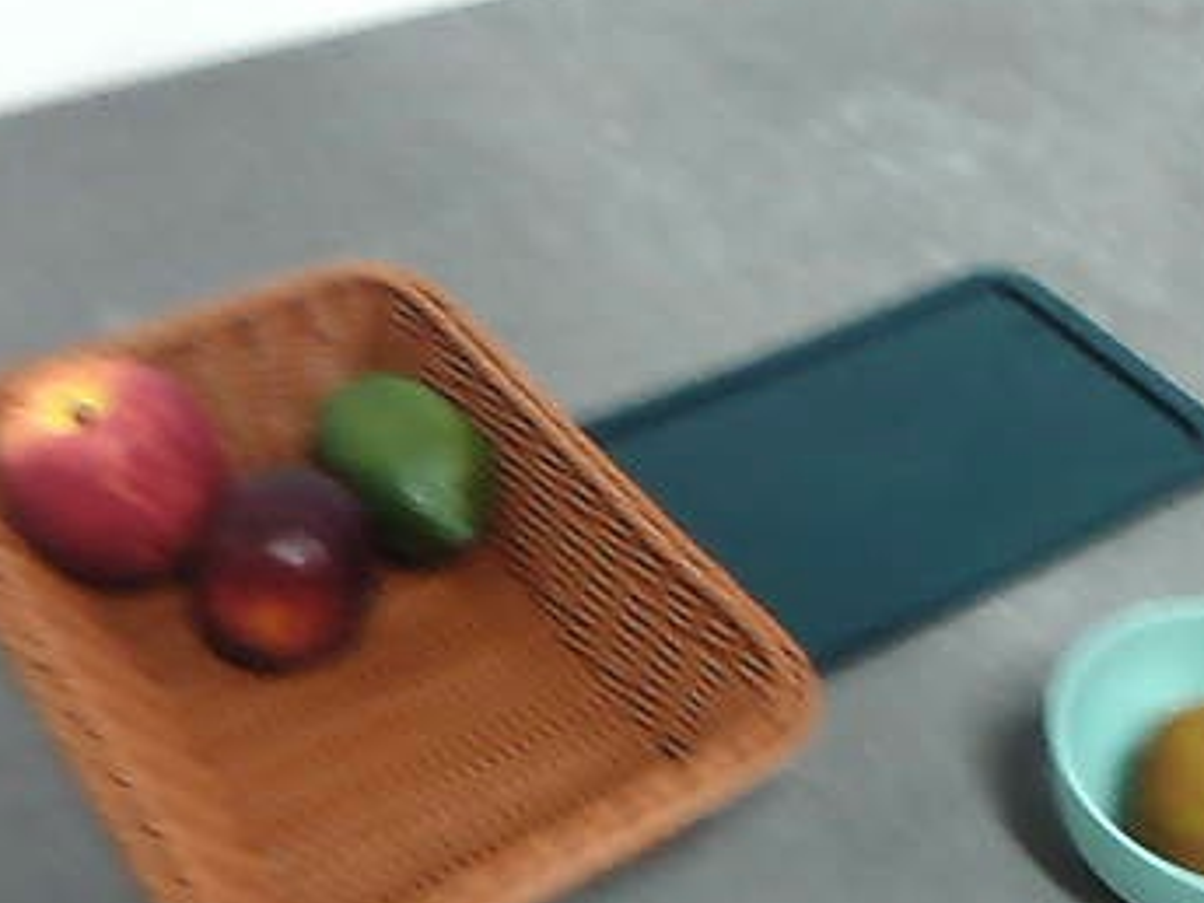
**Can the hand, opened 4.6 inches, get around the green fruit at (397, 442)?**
yes

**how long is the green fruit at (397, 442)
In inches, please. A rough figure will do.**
roughly 3 inches

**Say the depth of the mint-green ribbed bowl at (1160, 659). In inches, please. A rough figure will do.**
roughly 21 inches

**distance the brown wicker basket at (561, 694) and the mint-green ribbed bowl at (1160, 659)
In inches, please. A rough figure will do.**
roughly 8 inches

